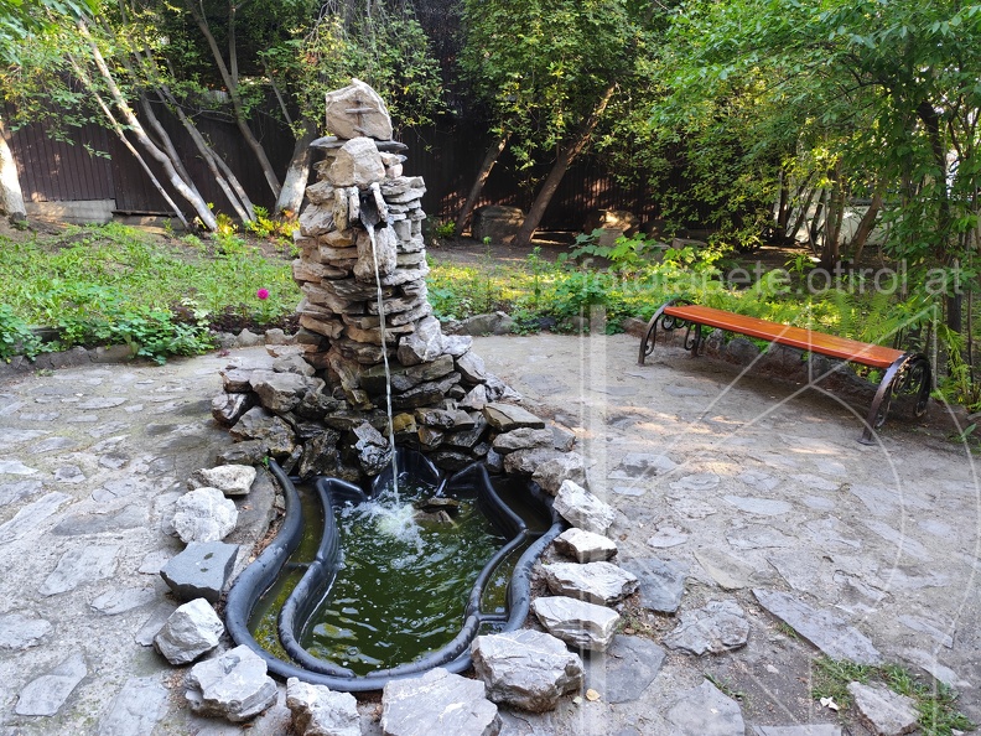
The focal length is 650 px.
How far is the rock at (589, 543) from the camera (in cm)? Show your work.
Edges: (555, 538), (615, 555)
Real size ≈ 26.0 cm
Size in pixels = √((615 − 555)² + (555 − 538)²) = 62 px
Distance = focal length × real size / size in pixels = 650 × 26.0 / 62 = 272.6 cm
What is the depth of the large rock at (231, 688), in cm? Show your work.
Edges: (185, 697), (266, 663)
Real size ≈ 25.3 cm
Size in pixels = √((266 − 185)² + (697 − 663)²) = 88 px
Distance = focal length × real size / size in pixels = 650 × 25.3 / 88 = 186.9 cm
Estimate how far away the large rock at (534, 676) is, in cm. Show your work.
Edges: (476, 671), (584, 671)
Real size ≈ 33.2 cm
Size in pixels = 584 − 476 = 108 px
Distance = focal length × real size / size in pixels = 650 × 33.2 / 108 = 199.8 cm
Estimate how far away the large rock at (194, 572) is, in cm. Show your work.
Edges: (160, 572), (231, 572)
Real size ≈ 26.8 cm
Size in pixels = 231 − 160 = 71 px
Distance = focal length × real size / size in pixels = 650 × 26.8 / 71 = 245.4 cm
